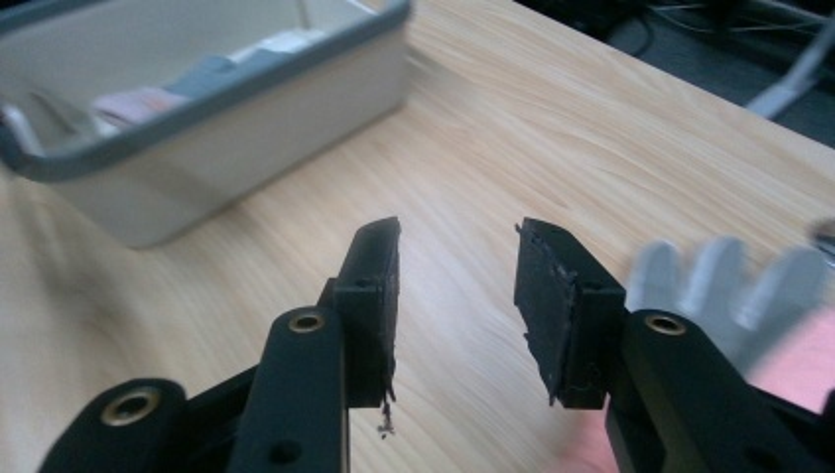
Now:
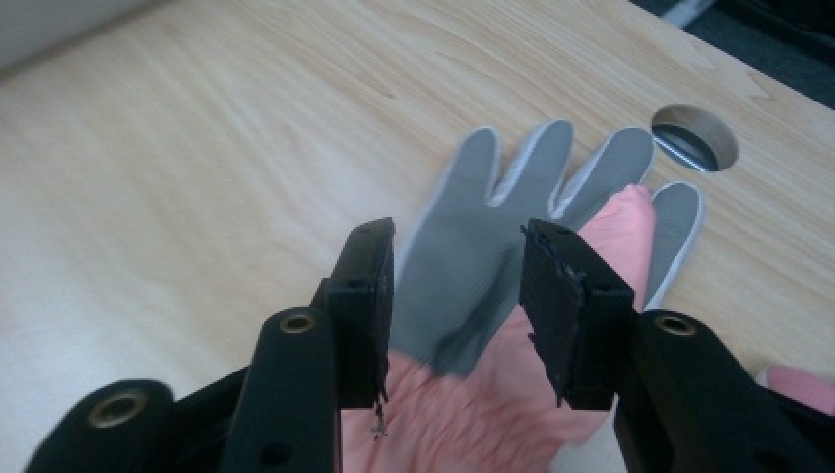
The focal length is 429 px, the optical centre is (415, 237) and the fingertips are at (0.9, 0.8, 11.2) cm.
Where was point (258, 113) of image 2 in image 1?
[458, 218]
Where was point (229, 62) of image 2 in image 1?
[428, 173]
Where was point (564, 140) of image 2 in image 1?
[740, 257]
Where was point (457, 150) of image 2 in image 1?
[641, 260]
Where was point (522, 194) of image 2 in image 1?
[710, 304]
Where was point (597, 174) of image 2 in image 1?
[781, 291]
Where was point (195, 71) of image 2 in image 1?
[403, 181]
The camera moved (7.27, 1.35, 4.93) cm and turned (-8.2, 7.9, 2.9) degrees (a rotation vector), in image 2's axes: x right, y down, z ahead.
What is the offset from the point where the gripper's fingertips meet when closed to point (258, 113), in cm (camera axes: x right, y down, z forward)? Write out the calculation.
In image 1: (458, 218)
Lens distortion: small
Corrected for the turn = (458, 218) rotated by (8.2, -7.9, -2.9) degrees = (396, 155)
Parallax in x = 396 − 258 = 138 px
Pixels from centre = 396 − 415 = -19 px
Depth = (focal length × move right − pixels from centre × move ahead) ÷ parallax = (429 × 7.27 − (-19) × 4.93) ÷ 138 = (3118.83 − (-93.67)) ÷ 138 = 3212.5 ÷ 138 = 23.3 cm
Right of the camera = (x − centre x) × depth ÷ focal length = (258 − 415) × 23.3 ÷ 429 = -8.5 cm
Down from the camera = (y − centre y) × depth ÷ focal length = (113 − 237) × 23.3 ÷ 429 = -6.7 cm
From the fingertips = (right, down, depth) − fingertips = (-8.5, -6.7, 23.3) − (0.9, 0.8, 11.2) = (-9.4, -7.5, 12.1) cm
Would closing now pinch that exact spot? no
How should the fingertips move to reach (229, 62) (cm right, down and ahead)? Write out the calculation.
In image 1: (428, 173)
Lens distortion: small
Corrected for the turn = (428, 173) rotated by (8.2, -7.9, -2.9) degrees = (363, 109)
Parallax in x = 363 − 229 = 134 px
Pixels from centre = 363 − 415 = -52 px
Depth = (focal length × move right − pixels from centre × move ahead) ÷ parallax = (429 × 7.27 − (-52) × 4.93) ÷ 134 = (3118.83 − (-256.36)) ÷ 134 = 3375.19 ÷ 134 = 25.2 cm
Right of the camera = (x − centre x) × depth ÷ focal length = (229 − 415) × 25.2 ÷ 429 = -10.9 cm
Down from the camera = (y − centre y) × depth ÷ focal length = (62 − 237) × 25.2 ÷ 429 = -10.3 cm
From the fingertips = (right, down, depth) − fingertips = (-10.9, -10.3, 25.2) − (0.9, 0.8, 11.2) = (-11.8, -11.1, 14.0) cm
Would closing now pinch that exact spot? no
